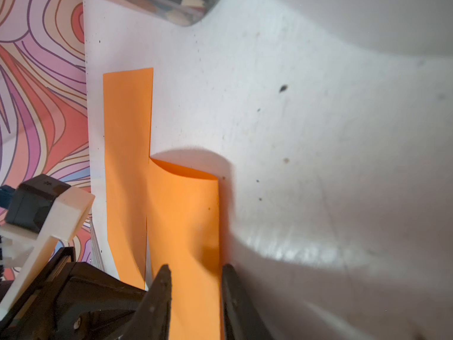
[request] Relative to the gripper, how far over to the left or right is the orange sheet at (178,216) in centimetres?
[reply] 1.5 cm left
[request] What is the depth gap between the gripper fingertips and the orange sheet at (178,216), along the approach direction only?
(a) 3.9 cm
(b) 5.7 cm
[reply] (a)
